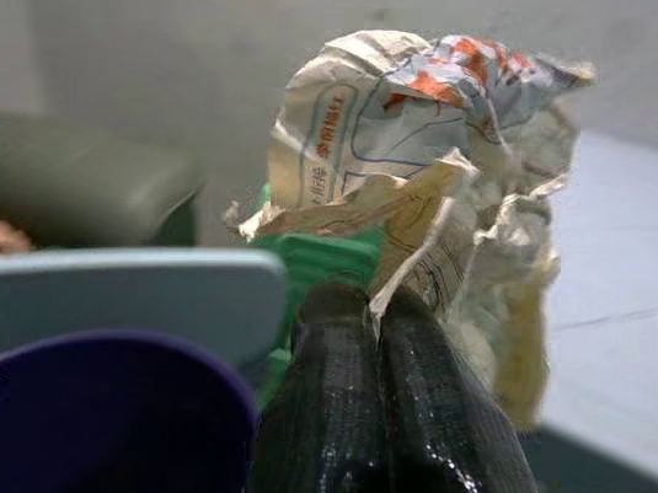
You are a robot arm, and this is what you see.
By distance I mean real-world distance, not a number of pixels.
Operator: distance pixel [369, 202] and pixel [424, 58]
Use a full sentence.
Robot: Measured in 3D, the distance from pixel [369, 202] to pixel [424, 58] is 38mm.
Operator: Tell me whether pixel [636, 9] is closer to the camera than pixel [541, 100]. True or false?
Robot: false
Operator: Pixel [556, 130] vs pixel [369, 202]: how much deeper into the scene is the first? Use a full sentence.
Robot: Subtracting the depth of pixel [369, 202] from that of pixel [556, 130] gives 34mm.
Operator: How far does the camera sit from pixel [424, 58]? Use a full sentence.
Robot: The estimated depth of pixel [424, 58] from the camera is 117mm.
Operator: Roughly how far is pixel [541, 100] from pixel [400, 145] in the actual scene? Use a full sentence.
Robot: The actual distance between pixel [541, 100] and pixel [400, 145] is close to 52mm.
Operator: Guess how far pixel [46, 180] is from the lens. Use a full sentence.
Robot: Pixel [46, 180] lies at roughly 868mm from the camera.
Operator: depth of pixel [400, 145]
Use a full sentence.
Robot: From the look of it, pixel [400, 145] is 109mm from the camera.
